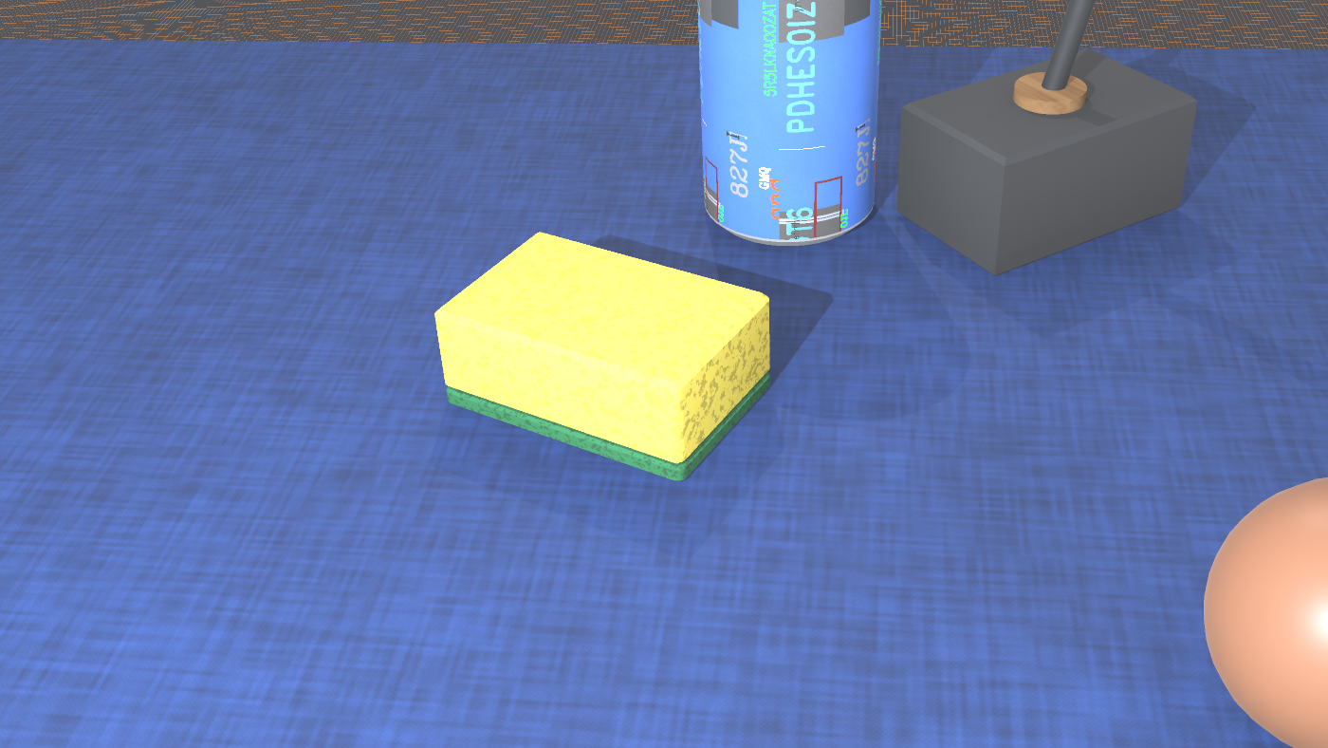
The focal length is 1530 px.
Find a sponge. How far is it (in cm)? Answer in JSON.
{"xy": [607, 352], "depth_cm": 46.0}
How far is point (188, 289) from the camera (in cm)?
57.2
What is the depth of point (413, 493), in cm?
46.7
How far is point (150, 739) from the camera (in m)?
0.39
